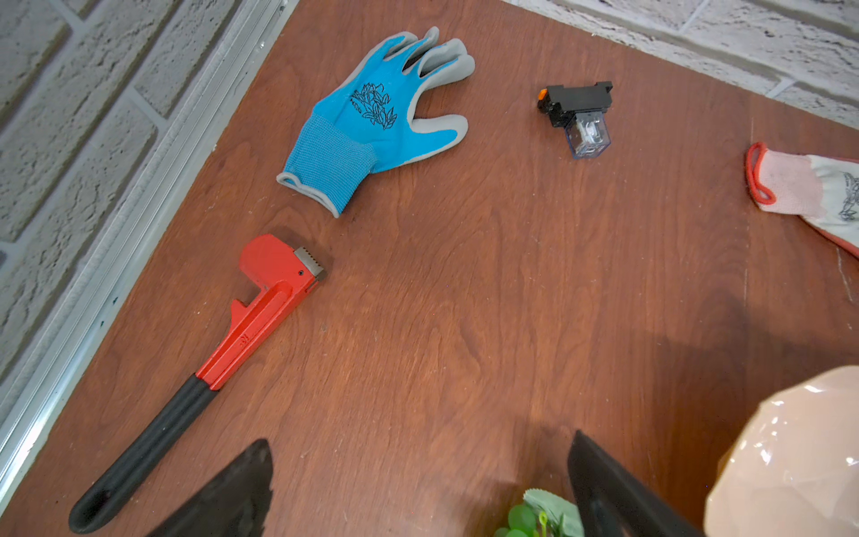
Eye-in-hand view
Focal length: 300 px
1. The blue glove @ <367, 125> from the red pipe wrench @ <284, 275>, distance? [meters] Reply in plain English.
The distance of the blue glove @ <367, 125> from the red pipe wrench @ <284, 275> is about 0.154 m.
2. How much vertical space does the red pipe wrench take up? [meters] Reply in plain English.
The red pipe wrench stands 0.022 m high.
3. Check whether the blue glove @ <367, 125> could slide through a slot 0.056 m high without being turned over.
yes
